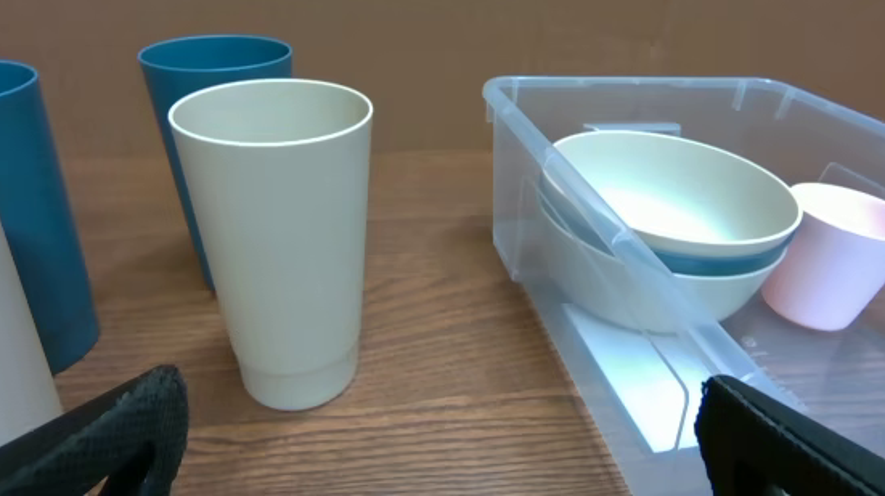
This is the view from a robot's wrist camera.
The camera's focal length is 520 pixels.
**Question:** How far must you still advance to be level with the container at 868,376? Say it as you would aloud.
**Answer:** Eighteen centimetres.

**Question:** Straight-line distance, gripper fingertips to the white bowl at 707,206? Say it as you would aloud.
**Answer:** Thirty-seven centimetres.

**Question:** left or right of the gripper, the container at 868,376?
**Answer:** Right.

